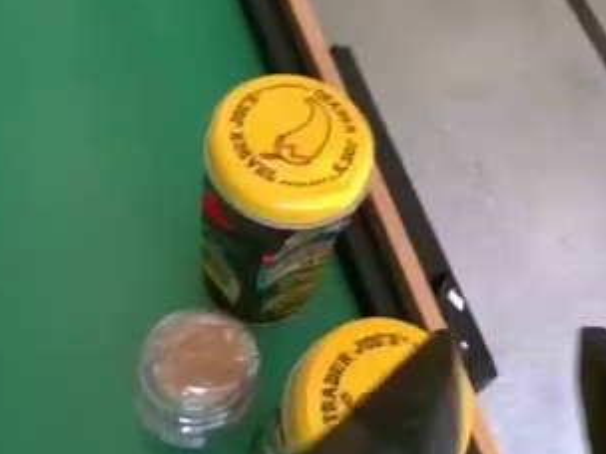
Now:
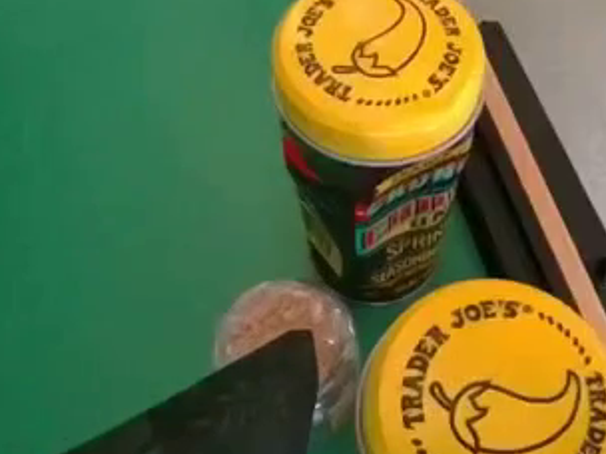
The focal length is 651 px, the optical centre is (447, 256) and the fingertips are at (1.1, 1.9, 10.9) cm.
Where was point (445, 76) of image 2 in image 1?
[345, 165]
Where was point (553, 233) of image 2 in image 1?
[408, 267]
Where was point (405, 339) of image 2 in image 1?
[322, 362]
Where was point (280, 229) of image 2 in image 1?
[172, 258]
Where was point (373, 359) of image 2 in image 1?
[296, 376]
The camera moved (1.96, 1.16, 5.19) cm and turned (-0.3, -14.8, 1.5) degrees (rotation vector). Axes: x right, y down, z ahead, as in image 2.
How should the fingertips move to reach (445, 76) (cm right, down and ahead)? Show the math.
Same point in image 1: (345, 165)
Lens distortion: small
With the camera's turn undone = (345, 165) rotated by (0.3, 14.8, -1.5) degrees = (512, 163)
Shift in y = 163 - 76 = 87 px
Pixels from centre = 163 - 256 = -93 px
Depth = (focal length * move down - pixels from centre * move ahead) / shift = (651 * 1.16 - (-93) * 5.19) / 87 = (755.16 - (-482.67)) / 87 = 1237.83 / 87 = 14.2 cm
Right of the camera = (x - centre x) * depth / focal length = (445 - 447) * 14.2 / 651 = 0.0 cm
Down from the camera = (y - centre y) * depth / focal length = (76 - 256) * 14.2 / 651 = -3.9 cm
Offset = (right, down, depth) - fingertips = (0.0, -3.9, 14.2) - (1.1, 1.9, 10.9) = (-1.1, -5.8, 3.3) cm
Between the fingers? no
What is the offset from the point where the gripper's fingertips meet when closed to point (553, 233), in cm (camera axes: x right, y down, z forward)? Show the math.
Same point in image 1: (408, 267)
Lens distortion: small
With the camera's turn undone = (408, 267) rotated by (0.3, 14.8, -1.5) degrees = (578, 263)
Shift in y = 263 - 233 = 30 px
Pixels from centre = 263 - 256 = 7 px
Depth = (focal length * move down - pixels from centre * move ahead) / shift = (651 * 1.16 - 7 * 5.19) / 30 = (755.16 - 36.33) / 30 = 718.83 / 30 = 24.0 cm
Right of the camera = (x - centre x) * depth / focal length = (553 - 447) * 24.0 / 651 = 3.9 cm
Down from the camera = (y - centre y) * depth / focal length = (233 - 256) * 24.0 / 651 = -0.8 cm
Offset = (right, down, depth) - fingertips = (3.9, -0.8, 24.0) - (1.1, 1.9, 10.9) = (2.8, -2.7, 13.1) cm
Between the fingers? no
